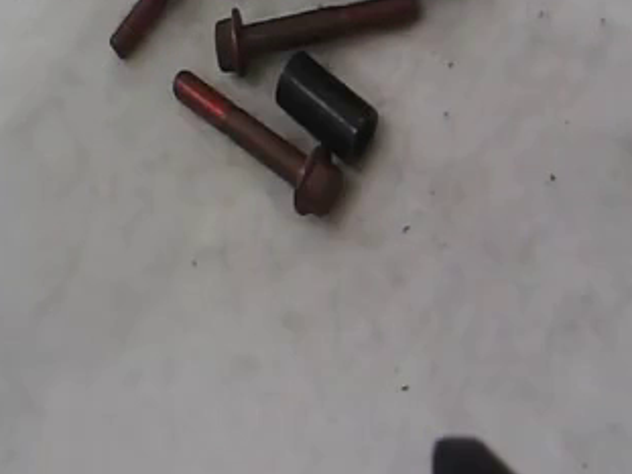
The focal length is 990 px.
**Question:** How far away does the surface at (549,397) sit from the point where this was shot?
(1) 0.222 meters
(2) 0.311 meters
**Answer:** (2) 0.311 meters

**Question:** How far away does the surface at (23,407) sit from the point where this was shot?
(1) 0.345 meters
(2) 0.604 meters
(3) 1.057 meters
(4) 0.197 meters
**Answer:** (1) 0.345 meters

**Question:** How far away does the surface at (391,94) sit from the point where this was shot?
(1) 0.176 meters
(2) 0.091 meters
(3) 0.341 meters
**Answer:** (3) 0.341 meters

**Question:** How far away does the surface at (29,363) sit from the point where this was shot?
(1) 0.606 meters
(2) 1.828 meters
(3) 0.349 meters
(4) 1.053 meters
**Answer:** (3) 0.349 meters

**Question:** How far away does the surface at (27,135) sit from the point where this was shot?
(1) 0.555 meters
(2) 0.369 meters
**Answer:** (2) 0.369 meters

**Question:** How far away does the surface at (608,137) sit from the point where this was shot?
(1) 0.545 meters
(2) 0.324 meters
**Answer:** (2) 0.324 meters

